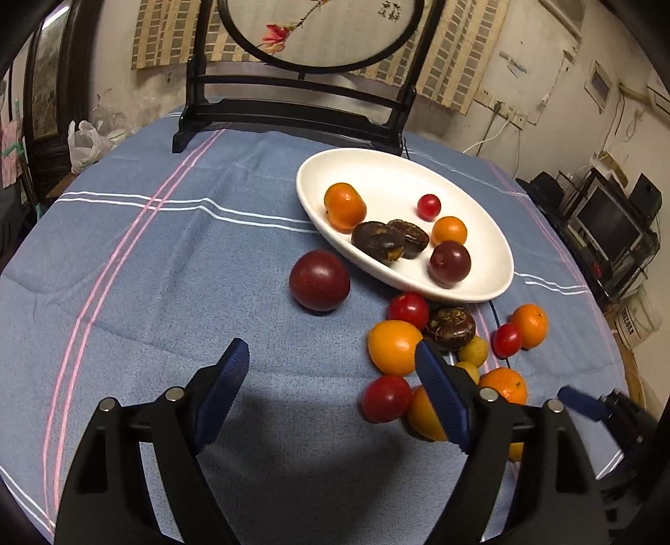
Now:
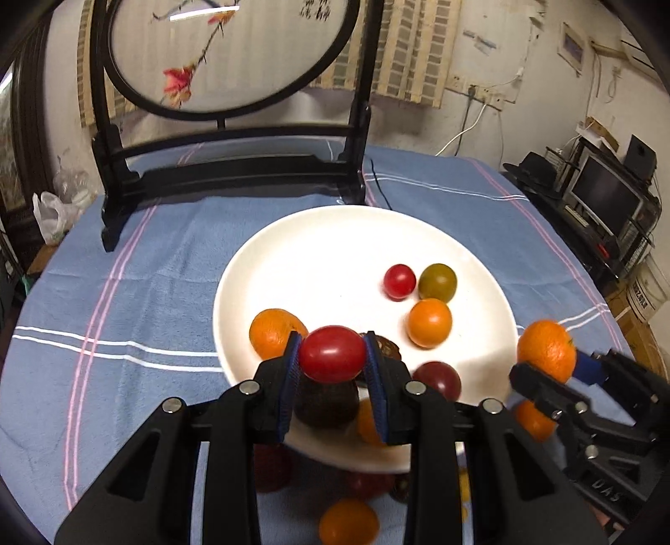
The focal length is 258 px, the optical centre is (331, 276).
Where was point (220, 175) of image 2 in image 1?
[289, 115]
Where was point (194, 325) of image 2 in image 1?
[263, 200]
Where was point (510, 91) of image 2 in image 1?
[533, 113]
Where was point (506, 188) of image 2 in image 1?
[513, 187]
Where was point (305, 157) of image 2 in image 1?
[359, 116]
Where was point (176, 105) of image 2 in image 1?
[269, 52]
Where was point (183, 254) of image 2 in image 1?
[254, 159]
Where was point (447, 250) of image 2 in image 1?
[465, 203]
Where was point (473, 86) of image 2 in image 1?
[500, 103]
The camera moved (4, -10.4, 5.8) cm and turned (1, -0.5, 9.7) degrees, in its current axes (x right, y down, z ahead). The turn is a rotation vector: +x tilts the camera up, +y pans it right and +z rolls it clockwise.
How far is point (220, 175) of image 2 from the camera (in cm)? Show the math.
In image 1: (289, 115)
Lens distortion: too large to triangulate
Depth by eye ≈ 29.7 cm
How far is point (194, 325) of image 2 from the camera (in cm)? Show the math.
In image 1: (263, 200)
Lens distortion: too large to triangulate
Depth by eye ≈ 19.7 cm
